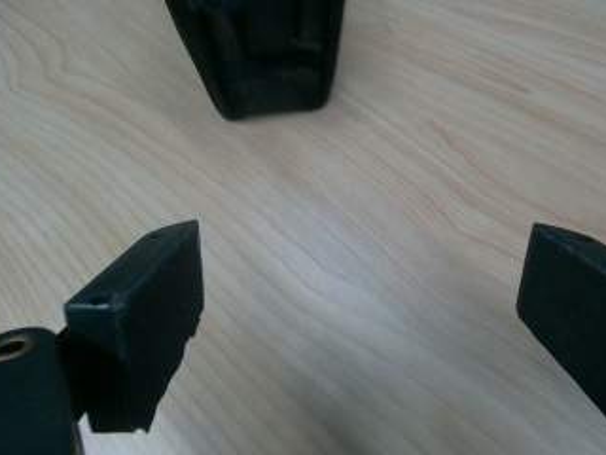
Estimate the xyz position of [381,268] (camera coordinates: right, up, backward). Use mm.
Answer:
(31, -16, -159)

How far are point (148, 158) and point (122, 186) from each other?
2.0cm

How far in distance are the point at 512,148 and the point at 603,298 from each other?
0.141 m

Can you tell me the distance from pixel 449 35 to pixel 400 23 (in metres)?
0.033

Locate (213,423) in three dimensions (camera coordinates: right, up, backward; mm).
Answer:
(-28, -62, -130)

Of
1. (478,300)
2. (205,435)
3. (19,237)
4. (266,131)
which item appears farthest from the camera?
(266,131)

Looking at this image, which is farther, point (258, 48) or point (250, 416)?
point (258, 48)

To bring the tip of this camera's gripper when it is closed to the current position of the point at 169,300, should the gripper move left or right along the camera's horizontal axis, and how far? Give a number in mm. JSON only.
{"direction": "left", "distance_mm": 39}

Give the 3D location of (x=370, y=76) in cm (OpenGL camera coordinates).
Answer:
(3.8, 8.6, -23.3)

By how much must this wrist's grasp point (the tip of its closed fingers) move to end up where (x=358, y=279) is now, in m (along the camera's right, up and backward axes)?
(0.008, -0.013, -0.045)

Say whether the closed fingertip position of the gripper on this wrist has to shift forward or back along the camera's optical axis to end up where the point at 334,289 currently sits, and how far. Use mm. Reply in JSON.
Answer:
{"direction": "forward", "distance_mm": 43}

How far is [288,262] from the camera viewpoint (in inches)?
6.43

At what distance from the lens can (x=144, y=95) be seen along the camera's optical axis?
9.14 inches

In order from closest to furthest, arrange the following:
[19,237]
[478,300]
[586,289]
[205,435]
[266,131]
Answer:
[586,289] → [205,435] → [478,300] → [19,237] → [266,131]

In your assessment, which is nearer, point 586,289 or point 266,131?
point 586,289

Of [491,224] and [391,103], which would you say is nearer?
[491,224]

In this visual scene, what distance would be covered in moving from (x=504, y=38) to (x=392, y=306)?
0.655ft

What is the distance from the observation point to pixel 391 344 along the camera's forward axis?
0.464 feet

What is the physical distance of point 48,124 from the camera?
22.2cm

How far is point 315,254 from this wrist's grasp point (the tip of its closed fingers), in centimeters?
5.3

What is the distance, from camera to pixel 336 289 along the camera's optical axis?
155 millimetres

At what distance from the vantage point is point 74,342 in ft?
0.209

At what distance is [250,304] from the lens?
154mm

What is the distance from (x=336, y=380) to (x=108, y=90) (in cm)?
20.4

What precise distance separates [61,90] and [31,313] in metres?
0.142

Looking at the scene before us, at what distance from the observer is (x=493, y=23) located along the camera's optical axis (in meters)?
0.260

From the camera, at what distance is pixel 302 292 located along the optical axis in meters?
0.155
